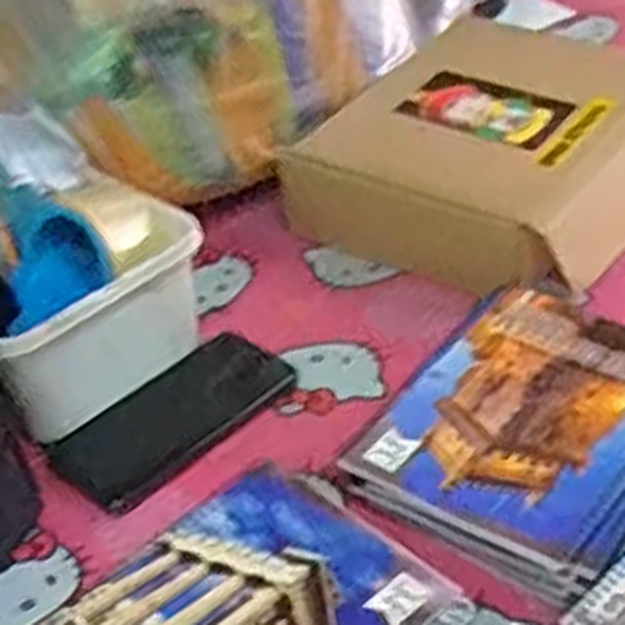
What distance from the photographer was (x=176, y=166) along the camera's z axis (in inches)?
34.58

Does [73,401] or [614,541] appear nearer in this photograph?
[614,541]

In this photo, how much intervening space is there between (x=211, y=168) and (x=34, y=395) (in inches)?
10.83

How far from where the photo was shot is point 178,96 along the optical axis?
84.8cm

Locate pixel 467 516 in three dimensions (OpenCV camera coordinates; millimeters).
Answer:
(85, 112, 601)

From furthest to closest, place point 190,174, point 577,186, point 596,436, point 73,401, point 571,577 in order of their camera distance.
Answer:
1. point 190,174
2. point 577,186
3. point 73,401
4. point 596,436
5. point 571,577

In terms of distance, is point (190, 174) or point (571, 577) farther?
point (190, 174)

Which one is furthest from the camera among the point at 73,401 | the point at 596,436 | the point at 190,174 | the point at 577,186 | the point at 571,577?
the point at 190,174

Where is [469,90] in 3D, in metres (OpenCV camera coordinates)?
(0.125, -0.173, 0.901)

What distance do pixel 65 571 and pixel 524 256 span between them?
14.36 inches

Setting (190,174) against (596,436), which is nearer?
(596,436)

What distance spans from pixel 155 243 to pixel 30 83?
0.168 meters

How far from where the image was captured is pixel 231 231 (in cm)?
90.4

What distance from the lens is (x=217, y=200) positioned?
2.981ft

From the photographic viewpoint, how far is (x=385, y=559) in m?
0.591

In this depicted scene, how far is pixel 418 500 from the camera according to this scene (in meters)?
0.622

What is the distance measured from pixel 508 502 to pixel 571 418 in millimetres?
78

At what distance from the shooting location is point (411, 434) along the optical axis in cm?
65.5

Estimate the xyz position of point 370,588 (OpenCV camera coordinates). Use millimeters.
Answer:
(30, 145, 575)

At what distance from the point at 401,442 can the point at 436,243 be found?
202 millimetres

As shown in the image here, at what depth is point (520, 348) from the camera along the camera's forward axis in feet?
2.328

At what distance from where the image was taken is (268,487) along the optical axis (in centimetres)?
63.6

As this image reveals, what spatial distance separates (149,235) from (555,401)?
11.37 inches
